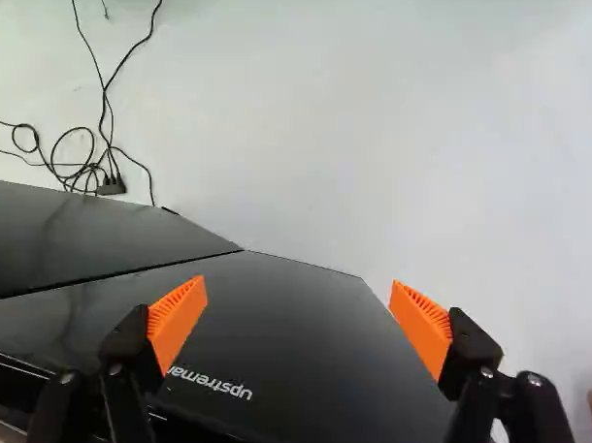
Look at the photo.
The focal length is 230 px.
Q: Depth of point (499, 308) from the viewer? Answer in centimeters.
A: ~80.5 cm
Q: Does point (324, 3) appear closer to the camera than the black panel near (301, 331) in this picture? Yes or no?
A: No
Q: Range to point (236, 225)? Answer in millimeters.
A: ~953 mm
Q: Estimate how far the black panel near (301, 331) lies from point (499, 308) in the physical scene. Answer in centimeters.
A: ~92.1 cm
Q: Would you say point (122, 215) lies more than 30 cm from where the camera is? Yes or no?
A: Yes
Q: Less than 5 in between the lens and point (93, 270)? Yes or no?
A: No
